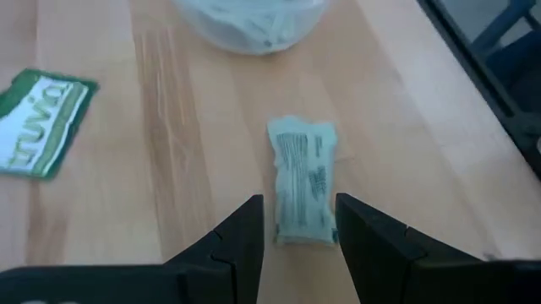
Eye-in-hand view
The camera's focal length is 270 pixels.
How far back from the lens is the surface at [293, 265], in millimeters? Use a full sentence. Measured from the camera, the surface at [293, 265] is 109 millimeters away.
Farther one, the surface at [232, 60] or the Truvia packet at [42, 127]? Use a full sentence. Given the surface at [232, 60] and the Truvia packet at [42, 127], the farther one from the lens is the surface at [232, 60].
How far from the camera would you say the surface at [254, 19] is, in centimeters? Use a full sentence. The surface at [254, 19] lies at roughly 13.8 centimeters from the camera.
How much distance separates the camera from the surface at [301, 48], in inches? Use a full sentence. In camera coordinates, the surface at [301, 48] has a depth of 6.2 inches.
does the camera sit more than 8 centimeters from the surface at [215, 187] Yes
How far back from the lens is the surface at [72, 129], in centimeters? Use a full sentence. In this image, the depth of the surface at [72, 129] is roughly 12.2 centimeters.
